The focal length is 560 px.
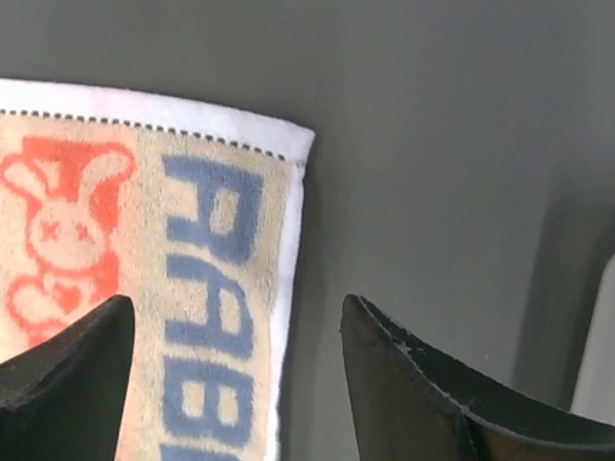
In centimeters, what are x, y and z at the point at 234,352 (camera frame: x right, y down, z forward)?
(-3.0, 5.0, 22.7)

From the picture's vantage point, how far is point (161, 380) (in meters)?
0.229

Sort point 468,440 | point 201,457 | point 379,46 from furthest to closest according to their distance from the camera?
1. point 201,457
2. point 379,46
3. point 468,440

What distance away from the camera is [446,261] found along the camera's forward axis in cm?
22.1

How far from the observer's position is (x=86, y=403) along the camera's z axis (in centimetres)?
10.0

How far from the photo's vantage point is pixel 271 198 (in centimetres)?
21.9

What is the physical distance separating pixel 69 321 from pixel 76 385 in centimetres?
14.5

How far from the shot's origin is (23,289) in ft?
0.741

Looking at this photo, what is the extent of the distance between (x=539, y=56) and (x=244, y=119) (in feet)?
0.358

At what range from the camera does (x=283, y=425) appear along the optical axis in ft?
0.767

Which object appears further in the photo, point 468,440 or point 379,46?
point 379,46

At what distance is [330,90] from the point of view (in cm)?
21.3

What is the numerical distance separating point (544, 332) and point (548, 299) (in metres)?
0.013

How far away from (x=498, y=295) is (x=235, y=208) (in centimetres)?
10.6

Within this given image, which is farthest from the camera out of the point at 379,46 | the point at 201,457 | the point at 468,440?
the point at 201,457

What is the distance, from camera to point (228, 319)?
8.84 inches

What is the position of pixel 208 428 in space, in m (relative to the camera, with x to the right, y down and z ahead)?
(-0.041, 0.083, 0.231)

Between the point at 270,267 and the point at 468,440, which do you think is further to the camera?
the point at 270,267

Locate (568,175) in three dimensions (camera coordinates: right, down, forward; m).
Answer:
(0.095, -0.020, 0.215)

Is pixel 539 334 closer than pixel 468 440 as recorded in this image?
No

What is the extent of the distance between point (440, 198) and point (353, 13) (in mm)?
76

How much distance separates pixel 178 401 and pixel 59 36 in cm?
15.6

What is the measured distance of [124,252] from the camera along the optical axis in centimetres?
22.2
